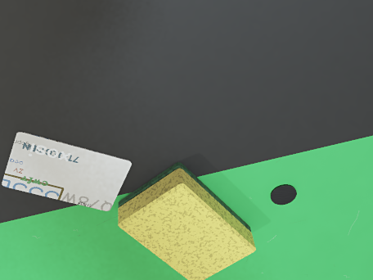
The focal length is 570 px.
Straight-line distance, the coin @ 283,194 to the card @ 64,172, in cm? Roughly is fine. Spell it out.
seventeen centimetres
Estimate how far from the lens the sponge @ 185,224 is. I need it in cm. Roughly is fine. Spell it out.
forty-three centimetres
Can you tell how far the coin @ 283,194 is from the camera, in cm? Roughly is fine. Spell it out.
forty-five centimetres
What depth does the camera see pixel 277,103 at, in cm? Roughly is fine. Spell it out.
forty centimetres
